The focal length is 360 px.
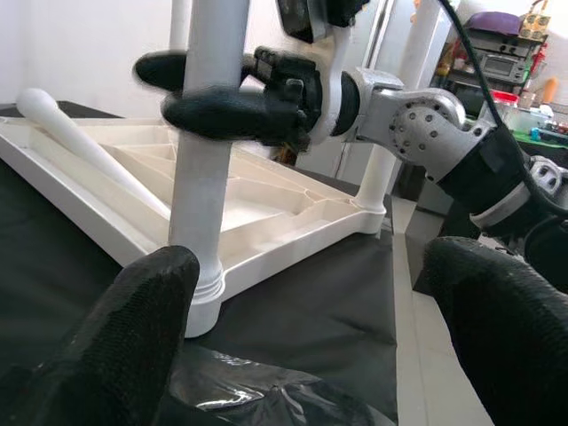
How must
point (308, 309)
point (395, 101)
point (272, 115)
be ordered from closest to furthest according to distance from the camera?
1. point (272, 115)
2. point (395, 101)
3. point (308, 309)

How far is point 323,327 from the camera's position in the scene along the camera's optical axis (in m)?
0.33

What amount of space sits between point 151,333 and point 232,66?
18.4cm

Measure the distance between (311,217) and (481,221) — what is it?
0.26 metres

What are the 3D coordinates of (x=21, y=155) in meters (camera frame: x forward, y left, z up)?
(0.427, 0.312, 0.067)

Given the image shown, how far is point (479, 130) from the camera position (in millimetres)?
254

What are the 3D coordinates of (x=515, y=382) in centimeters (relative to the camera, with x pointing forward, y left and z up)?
(6.7, -4.3, -3.2)

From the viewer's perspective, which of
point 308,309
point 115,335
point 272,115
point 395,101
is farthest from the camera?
point 308,309

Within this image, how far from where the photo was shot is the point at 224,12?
0.666 feet

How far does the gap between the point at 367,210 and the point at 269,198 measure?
143mm

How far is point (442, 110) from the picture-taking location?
0.26 meters

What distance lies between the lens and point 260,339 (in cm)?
29.3

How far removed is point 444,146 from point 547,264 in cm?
10.8

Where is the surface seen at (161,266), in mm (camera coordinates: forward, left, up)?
(82, 28, -12)

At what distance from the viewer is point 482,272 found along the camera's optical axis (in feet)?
0.26

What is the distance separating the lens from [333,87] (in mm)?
242

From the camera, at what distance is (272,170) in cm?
59.6

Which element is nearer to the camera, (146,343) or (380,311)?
(146,343)

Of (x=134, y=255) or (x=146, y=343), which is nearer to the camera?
(x=146, y=343)

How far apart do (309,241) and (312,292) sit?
70 millimetres

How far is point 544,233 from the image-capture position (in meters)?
0.25

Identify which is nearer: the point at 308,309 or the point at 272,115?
the point at 272,115
